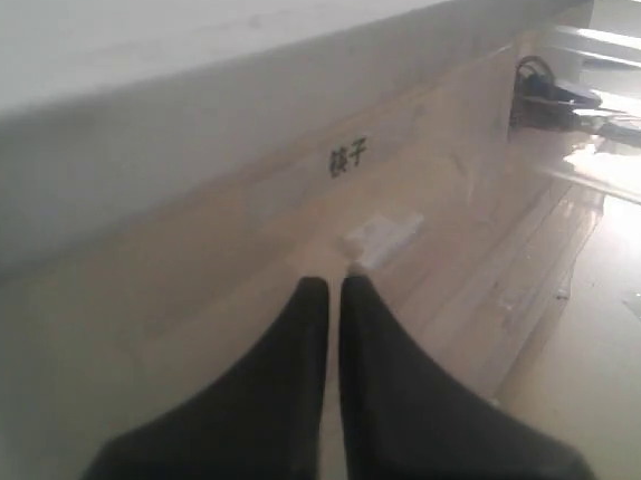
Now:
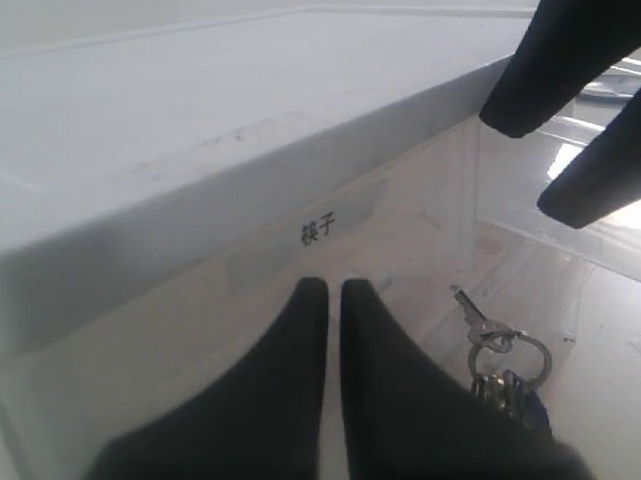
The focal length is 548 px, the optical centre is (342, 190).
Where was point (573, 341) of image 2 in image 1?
[566, 299]
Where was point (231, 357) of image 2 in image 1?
[244, 321]
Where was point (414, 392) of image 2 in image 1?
on the gripper
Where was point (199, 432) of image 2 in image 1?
on the gripper
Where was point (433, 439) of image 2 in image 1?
on the gripper
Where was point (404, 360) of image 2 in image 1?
on the gripper
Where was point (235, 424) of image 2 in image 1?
on the gripper
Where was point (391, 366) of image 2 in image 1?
on the gripper
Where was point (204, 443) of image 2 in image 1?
on the gripper
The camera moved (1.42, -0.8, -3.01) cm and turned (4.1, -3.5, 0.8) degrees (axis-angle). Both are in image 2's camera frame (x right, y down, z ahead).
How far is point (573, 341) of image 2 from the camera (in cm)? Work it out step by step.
Match in image 1: (566, 299)
Lens distortion: small
Without the rotation = (566, 299) rotated by (-4.1, 3.5, -0.8) degrees = (612, 341)
Disparity in x = 612 - 573 = 39 px
Pixels from centre = 612 - 342 = 270 px
Depth = (focal length * move right - pixels from centre * move ahead) / disparity = (548 * 1.42 - 270 * (-3.01)) / 39 = (778.16 - (-812.7)) / 39 = 1590.86 / 39 = 40.8 cm
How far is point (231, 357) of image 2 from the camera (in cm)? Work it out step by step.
Match in image 1: (244, 321)
Lens distortion: small
Without the rotation = (244, 321) rotated by (-4.1, 3.5, -0.8) degrees = (279, 363)
Disparity in x = 279 - 231 = 48 px
Pixels from centre = 279 - 342 = -63 px
Depth = (focal length * move right - pixels from centre * move ahead) / disparity = (548 * 1.42 - (-63) * (-3.01)) / 48 = (778.16 - 189.63) / 48 = 588.53 / 48 = 12.3 cm
